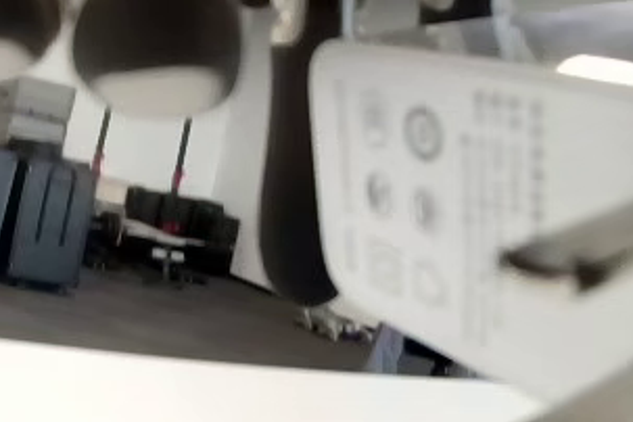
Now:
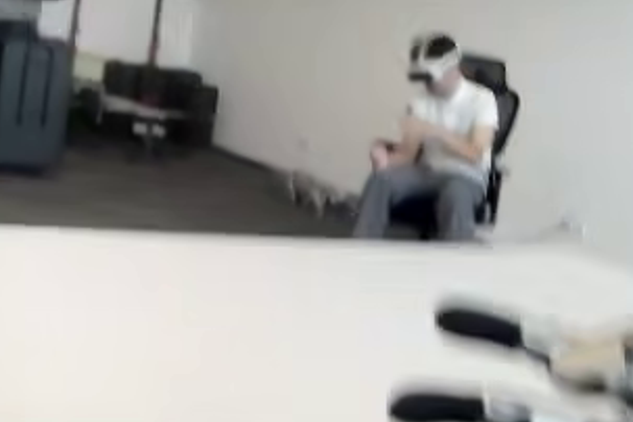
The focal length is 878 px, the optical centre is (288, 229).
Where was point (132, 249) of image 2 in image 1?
[140, 368]
